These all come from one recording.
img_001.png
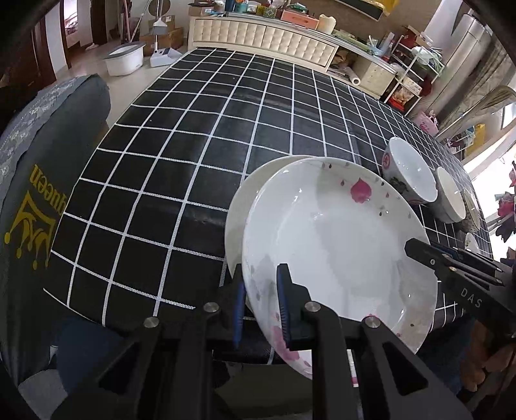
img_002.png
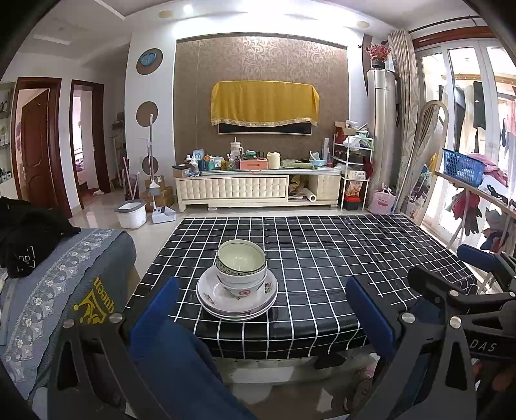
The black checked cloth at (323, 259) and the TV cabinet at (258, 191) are 143 cm apart.
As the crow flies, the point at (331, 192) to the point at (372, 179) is 52 cm.
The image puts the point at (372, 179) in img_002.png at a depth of 192 cm.
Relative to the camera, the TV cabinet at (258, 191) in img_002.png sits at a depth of 193 cm.
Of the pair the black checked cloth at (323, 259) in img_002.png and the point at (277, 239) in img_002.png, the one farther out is the point at (277, 239) in img_002.png.
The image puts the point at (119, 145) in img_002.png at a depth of 260 cm.
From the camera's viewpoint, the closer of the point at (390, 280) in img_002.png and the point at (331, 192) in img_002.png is the point at (390, 280) in img_002.png.
